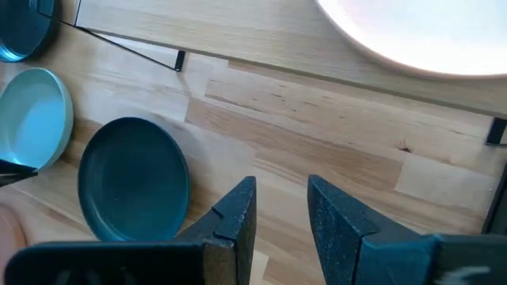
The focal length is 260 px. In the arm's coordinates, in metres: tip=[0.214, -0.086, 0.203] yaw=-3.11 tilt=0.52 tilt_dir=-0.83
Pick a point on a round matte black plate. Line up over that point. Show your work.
Round matte black plate: pixel (132, 179)
Where the gripper would land: (331, 163)
Offset right in the image: about -0.292 m
Offset up in the image: about -0.029 m
Image right, in the arm's axes = (cos(yaw), sin(yaw)) = (cos(-3.11), sin(-3.11)) = (-1.000, -0.032)
Image up, in the arm's axes = (-sin(yaw), cos(yaw)) = (0.032, -1.000)
Move = offset right * image right + offset up * image up = -0.292 * (-1.000, -0.032) + (-0.029) * (0.032, -1.000) = (0.291, 0.038) m
Target = tip + move = (0.214, -0.086) + (0.291, 0.038) = (0.505, -0.048) m
Length of the move = sqrt(0.291^2 + 0.038^2) = 0.293 m
Lined up already (within 0.02 m)? 0.293 >= 0.02, so no
